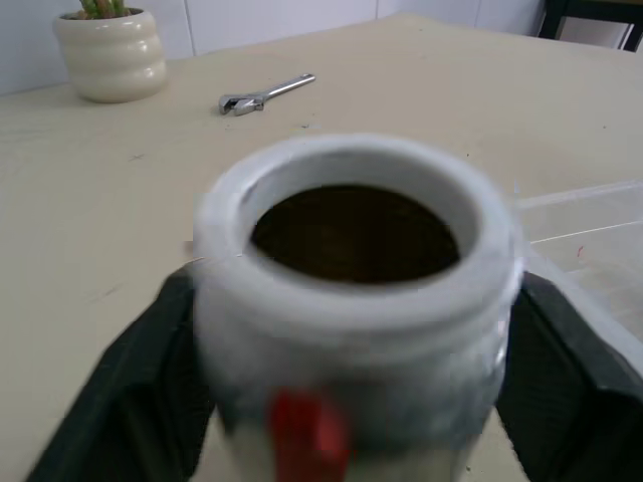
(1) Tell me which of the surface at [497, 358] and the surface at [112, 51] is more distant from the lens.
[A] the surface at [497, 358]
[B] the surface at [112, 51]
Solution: B
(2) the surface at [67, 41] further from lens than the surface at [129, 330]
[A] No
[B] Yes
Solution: B
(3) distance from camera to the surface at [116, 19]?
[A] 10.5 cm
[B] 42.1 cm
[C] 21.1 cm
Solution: B
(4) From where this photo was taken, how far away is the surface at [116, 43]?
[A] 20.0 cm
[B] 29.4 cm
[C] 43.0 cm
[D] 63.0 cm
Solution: C
